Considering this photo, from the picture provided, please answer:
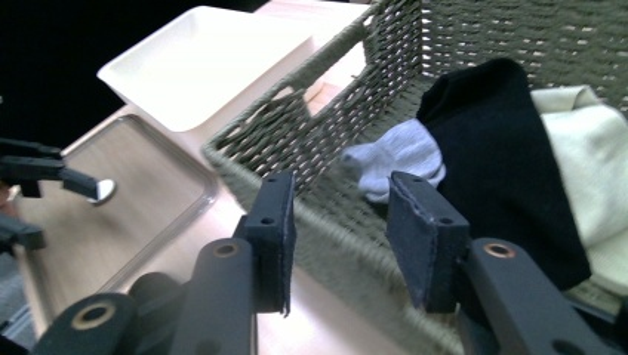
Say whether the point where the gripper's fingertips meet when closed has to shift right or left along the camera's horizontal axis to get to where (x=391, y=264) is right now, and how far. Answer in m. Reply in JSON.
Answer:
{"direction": "right", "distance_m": 0.020}

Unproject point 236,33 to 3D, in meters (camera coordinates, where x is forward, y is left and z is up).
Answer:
(0.490, 0.118, 0.219)

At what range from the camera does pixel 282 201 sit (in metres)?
0.085

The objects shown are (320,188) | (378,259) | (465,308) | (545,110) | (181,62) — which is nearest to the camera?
(465,308)

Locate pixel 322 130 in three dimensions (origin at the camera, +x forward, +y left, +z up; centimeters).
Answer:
(28.2, -0.8, 4.0)

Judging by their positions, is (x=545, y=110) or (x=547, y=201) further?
(x=545, y=110)

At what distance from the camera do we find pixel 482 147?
0.763ft

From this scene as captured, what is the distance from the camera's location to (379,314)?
186 mm

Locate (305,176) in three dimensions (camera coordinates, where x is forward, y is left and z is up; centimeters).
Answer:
(29.2, 0.7, 0.0)

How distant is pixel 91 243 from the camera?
356 mm

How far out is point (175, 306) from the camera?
6.1 cm

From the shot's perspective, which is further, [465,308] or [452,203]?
[452,203]

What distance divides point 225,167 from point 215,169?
0.025 metres

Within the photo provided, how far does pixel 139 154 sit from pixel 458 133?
39.8 centimetres

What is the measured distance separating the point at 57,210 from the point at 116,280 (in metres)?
0.182

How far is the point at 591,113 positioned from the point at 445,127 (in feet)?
0.306

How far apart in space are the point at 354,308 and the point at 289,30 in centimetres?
33.2

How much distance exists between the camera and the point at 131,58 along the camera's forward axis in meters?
0.489

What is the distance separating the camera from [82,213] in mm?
394

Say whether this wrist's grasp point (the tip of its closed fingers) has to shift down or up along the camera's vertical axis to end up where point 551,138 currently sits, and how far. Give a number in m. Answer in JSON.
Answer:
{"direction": "up", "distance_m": 0.031}

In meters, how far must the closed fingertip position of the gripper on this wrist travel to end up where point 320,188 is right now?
0.189

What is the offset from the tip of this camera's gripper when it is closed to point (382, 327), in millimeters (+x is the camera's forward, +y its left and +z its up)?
(93, -36, -91)

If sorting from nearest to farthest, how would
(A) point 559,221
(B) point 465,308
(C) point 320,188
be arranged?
(B) point 465,308
(A) point 559,221
(C) point 320,188

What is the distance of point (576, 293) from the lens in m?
0.194

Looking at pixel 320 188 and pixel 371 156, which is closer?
pixel 371 156

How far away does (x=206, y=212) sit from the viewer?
0.335m

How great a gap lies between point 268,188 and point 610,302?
22.0 cm
